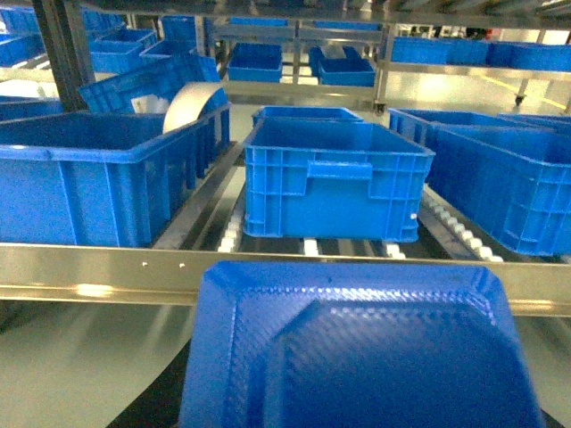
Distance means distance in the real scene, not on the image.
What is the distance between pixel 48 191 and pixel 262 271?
1.805 feet

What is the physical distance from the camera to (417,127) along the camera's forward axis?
1.082 m

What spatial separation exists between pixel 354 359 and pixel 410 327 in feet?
0.048

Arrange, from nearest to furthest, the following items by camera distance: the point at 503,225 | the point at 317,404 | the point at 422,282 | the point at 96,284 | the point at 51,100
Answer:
1. the point at 317,404
2. the point at 422,282
3. the point at 96,284
4. the point at 503,225
5. the point at 51,100

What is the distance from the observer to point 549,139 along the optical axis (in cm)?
94.9

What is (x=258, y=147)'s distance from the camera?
570 mm

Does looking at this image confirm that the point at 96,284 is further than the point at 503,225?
No

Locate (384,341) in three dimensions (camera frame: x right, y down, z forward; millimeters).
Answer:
(18, 24, 72)

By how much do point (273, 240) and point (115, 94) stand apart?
63.2 centimetres

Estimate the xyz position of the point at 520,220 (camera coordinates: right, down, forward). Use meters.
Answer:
(0.389, -0.004, 0.614)

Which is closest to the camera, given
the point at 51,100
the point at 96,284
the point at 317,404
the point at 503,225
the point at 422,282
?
the point at 317,404

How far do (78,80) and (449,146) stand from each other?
1.078 metres

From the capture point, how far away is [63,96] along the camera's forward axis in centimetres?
107.2

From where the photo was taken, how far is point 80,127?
90.2 cm

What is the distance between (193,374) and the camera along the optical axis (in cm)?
7.4

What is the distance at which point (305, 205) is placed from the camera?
0.619 m

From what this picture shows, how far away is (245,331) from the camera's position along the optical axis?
7.3 centimetres

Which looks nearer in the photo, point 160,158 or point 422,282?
point 422,282

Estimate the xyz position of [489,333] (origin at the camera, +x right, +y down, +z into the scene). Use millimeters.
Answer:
(39, 22, 72)

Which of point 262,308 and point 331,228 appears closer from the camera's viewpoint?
point 262,308

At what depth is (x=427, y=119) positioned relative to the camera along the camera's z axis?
1361mm

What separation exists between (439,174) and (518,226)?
0.344m

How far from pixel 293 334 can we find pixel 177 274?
1.714ft
